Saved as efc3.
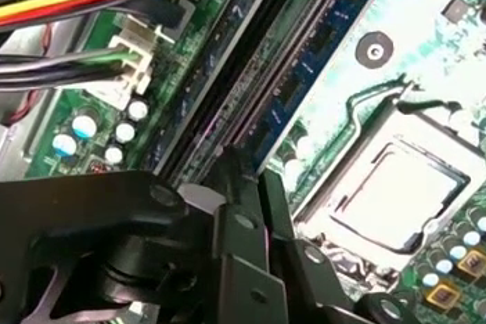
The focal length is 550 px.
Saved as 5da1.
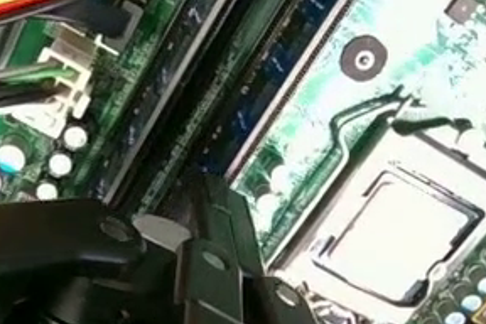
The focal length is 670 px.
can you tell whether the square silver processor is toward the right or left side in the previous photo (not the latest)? right
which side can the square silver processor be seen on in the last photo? right
